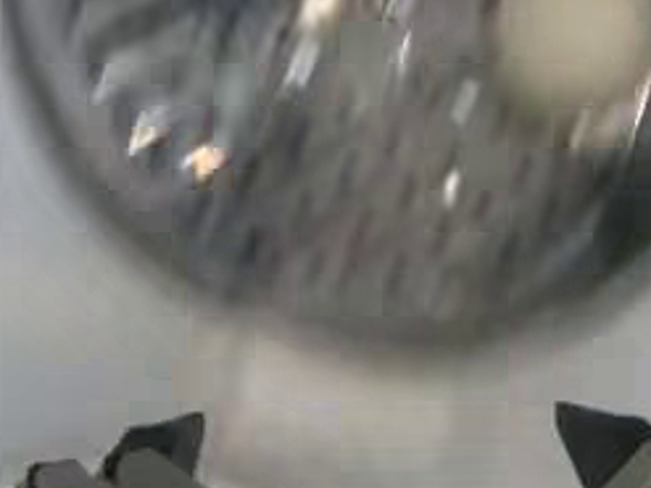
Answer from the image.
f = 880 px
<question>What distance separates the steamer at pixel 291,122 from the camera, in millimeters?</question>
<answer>Approximately 349 mm.</answer>
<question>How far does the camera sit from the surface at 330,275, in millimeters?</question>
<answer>Approximately 351 mm.</answer>
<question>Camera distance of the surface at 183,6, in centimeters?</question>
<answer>Approximately 33.8 cm.</answer>
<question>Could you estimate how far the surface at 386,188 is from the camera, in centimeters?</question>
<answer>Approximately 35.9 cm.</answer>
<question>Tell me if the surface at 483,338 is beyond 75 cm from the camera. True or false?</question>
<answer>False.</answer>
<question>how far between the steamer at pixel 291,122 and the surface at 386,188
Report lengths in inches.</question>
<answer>Approximately 1.9 in.</answer>
